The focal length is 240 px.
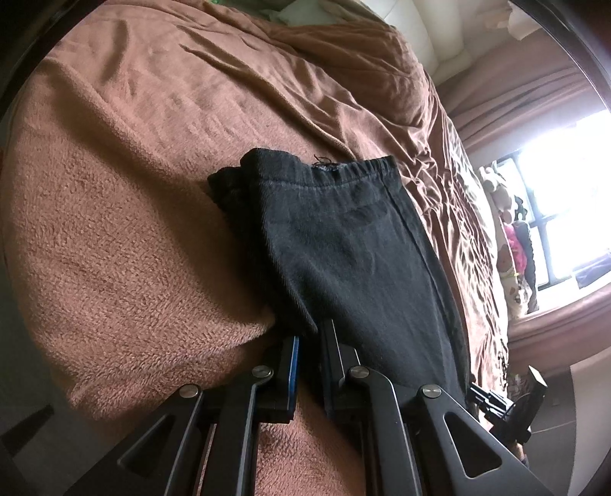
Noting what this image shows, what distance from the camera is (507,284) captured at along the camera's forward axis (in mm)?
1240

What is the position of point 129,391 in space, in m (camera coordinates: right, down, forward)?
(-0.060, 0.043, 0.053)

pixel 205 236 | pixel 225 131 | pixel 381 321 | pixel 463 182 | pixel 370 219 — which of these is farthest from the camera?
pixel 463 182

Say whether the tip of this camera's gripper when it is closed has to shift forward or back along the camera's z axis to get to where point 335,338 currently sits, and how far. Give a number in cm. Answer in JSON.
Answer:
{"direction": "back", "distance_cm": 3.1}

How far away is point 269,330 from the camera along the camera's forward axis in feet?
0.342

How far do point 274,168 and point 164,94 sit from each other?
92 millimetres

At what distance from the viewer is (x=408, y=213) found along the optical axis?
0.250m

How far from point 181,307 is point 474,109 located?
5.534 feet

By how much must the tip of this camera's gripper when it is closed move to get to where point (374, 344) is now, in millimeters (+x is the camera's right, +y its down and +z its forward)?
(43, 16, 9)

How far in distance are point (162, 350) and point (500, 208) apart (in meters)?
1.788

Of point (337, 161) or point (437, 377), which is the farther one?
point (337, 161)

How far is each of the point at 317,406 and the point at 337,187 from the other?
14.6cm

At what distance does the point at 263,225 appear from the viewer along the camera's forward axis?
10.4 cm

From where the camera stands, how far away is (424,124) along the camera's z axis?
1.256 ft

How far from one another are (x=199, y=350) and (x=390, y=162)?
277mm

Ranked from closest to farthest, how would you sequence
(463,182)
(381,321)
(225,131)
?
1. (225,131)
2. (381,321)
3. (463,182)

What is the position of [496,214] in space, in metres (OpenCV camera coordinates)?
(1.267, -0.336, 1.170)

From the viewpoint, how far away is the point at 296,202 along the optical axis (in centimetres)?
12.9

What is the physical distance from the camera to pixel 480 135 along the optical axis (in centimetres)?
99.2

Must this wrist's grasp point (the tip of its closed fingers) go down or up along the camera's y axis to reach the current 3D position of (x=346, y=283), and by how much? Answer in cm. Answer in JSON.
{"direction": "up", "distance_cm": 2.3}

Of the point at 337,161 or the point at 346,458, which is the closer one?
the point at 346,458

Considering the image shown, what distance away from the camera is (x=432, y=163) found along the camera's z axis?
1.425 ft

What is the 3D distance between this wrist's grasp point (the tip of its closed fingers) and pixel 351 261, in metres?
0.052

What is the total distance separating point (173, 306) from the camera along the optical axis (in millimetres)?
75

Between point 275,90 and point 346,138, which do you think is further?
point 346,138

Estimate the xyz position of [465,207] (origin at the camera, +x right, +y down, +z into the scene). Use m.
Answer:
(0.603, -0.216, 0.730)

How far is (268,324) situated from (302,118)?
0.586ft
